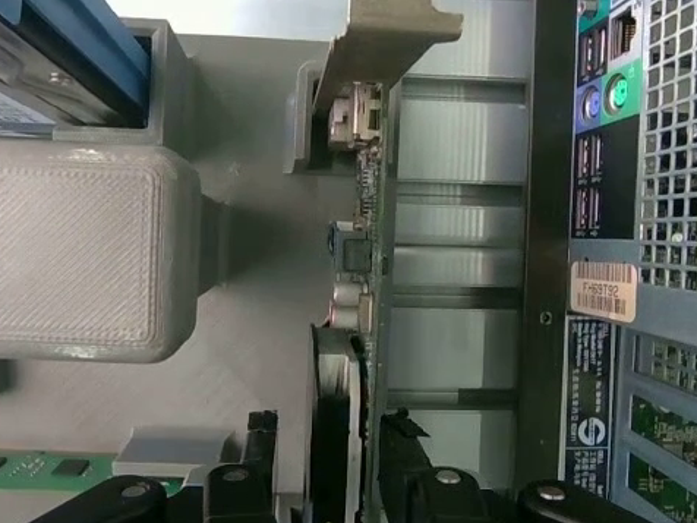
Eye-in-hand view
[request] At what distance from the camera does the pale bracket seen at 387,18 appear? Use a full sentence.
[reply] The camera sees the pale bracket seen at 387,18 at a depth of 9.4 centimeters.
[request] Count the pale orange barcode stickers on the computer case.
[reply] one
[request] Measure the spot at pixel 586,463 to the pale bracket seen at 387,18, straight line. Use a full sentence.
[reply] Measured in 3D, the distance from the spot at pixel 586,463 to the pale bracket seen at 387,18 is 18.5 centimeters.
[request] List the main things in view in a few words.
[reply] circuit cards, computer case with ports, barcode sticker, grey slotted rack, grey plastic block, black gripper
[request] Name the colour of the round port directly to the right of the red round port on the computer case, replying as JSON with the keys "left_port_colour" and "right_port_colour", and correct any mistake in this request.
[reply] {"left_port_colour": "purple, not red", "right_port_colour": "green"}
